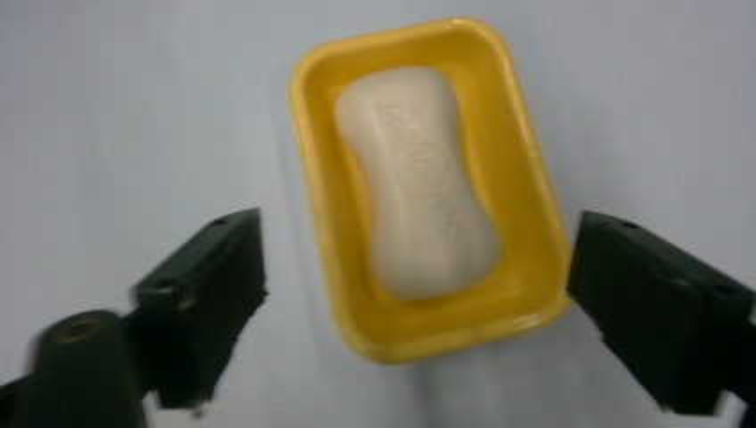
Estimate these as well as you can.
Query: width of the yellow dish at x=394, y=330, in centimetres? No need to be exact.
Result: 9 cm
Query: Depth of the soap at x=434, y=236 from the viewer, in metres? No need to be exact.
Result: 0.14 m
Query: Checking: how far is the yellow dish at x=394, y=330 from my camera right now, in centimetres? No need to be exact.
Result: 15 cm
